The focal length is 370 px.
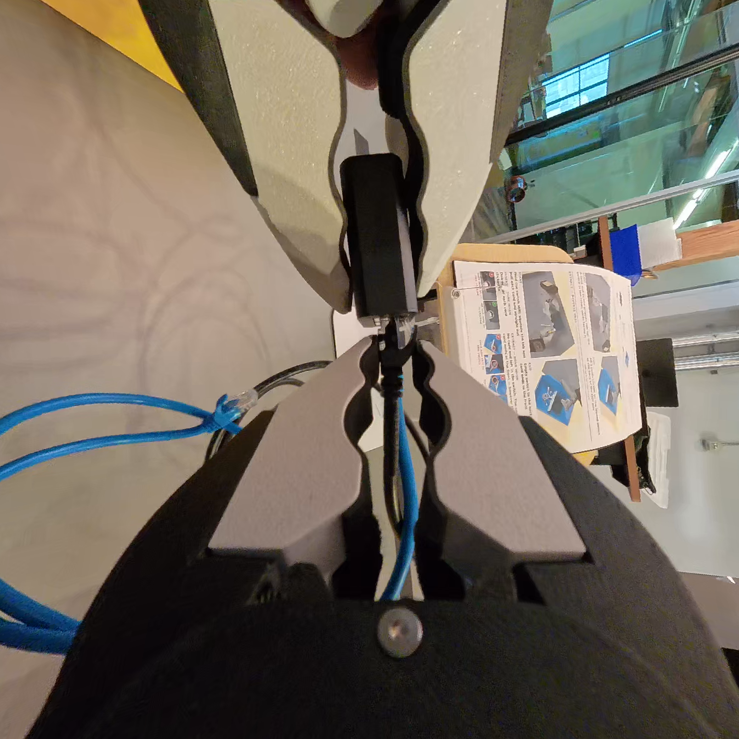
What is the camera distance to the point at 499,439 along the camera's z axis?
0.084 meters

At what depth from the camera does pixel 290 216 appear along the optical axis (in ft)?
0.377

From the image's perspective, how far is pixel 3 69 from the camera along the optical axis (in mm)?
268

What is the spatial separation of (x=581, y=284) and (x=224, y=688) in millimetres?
636

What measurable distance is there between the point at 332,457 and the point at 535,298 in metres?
0.525

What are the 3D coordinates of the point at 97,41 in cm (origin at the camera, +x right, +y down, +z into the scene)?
(-21.4, -26.0, 32.0)

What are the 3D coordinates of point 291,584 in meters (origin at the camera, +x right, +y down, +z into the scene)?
(-0.012, 0.034, 0.058)

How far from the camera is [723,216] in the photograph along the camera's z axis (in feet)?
11.724

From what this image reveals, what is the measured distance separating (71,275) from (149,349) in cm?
7.0

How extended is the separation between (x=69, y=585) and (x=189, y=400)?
14.9 cm

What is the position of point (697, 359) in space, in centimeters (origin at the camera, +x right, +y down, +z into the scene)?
(331.6, -9.4, 346.5)

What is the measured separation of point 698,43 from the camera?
3.454 meters

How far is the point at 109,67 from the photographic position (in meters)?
0.326

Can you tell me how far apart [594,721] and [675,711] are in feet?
0.033

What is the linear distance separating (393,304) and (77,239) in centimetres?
28.5

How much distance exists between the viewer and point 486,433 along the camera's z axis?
0.086 m

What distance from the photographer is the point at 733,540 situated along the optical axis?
3430mm

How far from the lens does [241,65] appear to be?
0.297 feet
